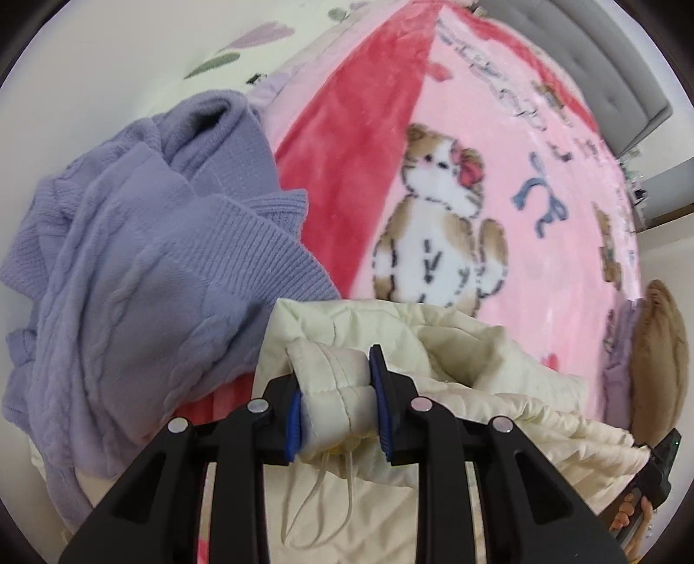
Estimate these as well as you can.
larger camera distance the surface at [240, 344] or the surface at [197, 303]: the surface at [240, 344]
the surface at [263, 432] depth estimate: 67 mm
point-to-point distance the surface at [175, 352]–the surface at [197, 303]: 36 mm
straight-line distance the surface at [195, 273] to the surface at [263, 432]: 123 mm
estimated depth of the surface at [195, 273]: 152 mm
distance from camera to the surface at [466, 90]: 356 mm
